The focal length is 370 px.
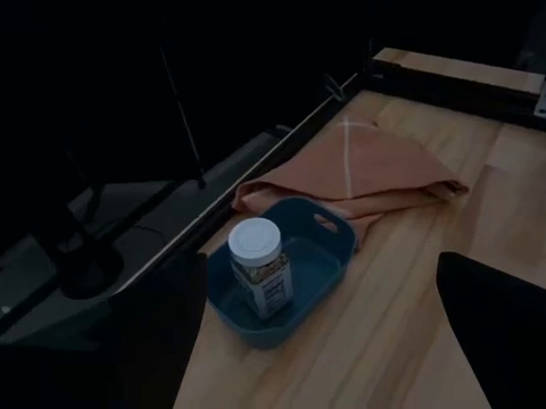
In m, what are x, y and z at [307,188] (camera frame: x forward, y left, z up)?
(0.476, -0.045, 0.021)

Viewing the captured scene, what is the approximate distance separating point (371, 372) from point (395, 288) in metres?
0.095

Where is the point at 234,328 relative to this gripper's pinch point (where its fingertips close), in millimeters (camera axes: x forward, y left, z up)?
(211, 49, -88)

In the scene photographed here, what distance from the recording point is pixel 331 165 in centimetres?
50.9

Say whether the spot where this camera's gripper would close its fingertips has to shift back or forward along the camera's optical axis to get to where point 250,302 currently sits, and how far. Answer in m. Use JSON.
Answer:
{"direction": "forward", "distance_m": 0.246}

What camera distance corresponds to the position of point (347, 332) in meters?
0.358

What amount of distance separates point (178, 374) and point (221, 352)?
296 mm

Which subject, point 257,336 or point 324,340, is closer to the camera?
point 257,336

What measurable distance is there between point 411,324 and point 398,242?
0.104 m

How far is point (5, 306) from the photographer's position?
1.481 m

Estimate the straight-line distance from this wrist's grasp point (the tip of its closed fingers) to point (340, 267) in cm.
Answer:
30.0

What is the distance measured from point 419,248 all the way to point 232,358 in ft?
0.782

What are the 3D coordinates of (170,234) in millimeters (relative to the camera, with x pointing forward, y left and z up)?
(1657, 454, -134)

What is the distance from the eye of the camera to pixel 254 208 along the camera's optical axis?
1.516 ft

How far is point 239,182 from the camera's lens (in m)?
0.512

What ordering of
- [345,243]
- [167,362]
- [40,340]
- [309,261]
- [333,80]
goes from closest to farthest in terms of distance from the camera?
[40,340]
[167,362]
[345,243]
[309,261]
[333,80]

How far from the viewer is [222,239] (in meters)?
0.458

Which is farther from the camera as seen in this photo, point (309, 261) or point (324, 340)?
point (309, 261)

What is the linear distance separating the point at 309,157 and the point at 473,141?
256mm

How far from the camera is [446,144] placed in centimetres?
54.5

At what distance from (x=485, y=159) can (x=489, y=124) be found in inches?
3.79

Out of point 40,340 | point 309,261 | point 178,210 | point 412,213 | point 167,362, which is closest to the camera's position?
point 40,340

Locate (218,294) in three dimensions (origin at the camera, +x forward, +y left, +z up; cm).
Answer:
(38.7, 5.6, -9.4)

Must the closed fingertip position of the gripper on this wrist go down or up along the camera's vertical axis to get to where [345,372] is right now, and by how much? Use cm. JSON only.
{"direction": "down", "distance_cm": 13.4}

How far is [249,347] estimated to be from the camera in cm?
36.1

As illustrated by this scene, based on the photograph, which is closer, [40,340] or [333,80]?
[40,340]

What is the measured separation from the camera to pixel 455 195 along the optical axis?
0.444 m
